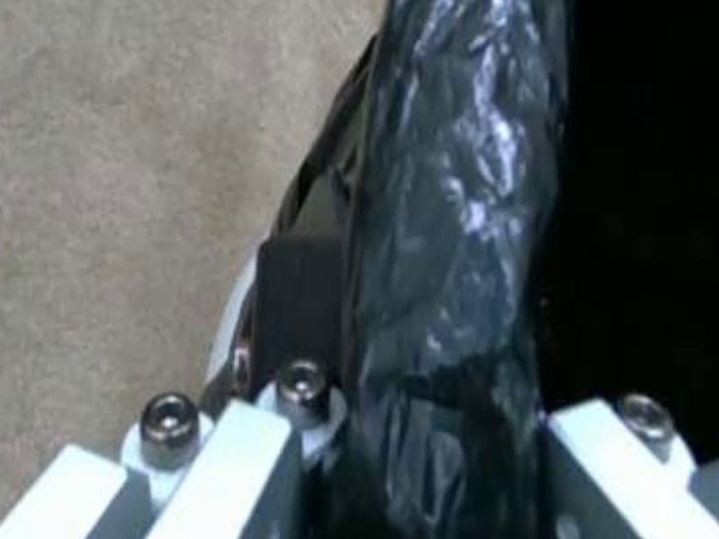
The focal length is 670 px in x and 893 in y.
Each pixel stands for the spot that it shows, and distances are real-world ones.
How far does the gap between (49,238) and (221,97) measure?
0.457ft

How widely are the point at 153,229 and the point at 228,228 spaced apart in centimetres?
5.0

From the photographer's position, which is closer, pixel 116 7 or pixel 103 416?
pixel 103 416

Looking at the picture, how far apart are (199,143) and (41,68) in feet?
0.374

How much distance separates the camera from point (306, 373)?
0.094m

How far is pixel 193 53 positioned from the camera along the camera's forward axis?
46.9cm

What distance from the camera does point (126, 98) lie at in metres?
0.446

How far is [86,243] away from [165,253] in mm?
51

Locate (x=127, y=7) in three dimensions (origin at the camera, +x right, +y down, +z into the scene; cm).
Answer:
(-16.7, -14.2, 46.0)

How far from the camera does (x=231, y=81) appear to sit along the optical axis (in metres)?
0.474

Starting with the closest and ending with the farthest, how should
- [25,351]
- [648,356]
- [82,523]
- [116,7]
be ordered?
1. [82,523]
2. [648,356]
3. [25,351]
4. [116,7]

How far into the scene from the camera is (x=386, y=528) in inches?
2.97

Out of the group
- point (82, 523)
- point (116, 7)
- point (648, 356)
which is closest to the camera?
point (82, 523)

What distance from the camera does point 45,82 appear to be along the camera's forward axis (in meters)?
0.431

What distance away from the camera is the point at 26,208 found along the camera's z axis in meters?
0.410

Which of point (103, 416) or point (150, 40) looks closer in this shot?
point (103, 416)

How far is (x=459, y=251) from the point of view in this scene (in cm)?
7.9

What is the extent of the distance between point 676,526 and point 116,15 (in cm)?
46.3

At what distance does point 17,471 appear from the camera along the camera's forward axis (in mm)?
378

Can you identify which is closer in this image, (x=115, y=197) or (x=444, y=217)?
(x=444, y=217)

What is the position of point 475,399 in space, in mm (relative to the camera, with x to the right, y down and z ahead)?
(13, 11, 78)

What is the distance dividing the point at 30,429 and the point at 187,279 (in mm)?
117

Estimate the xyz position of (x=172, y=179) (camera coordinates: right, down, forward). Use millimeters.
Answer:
(-128, -46, 445)
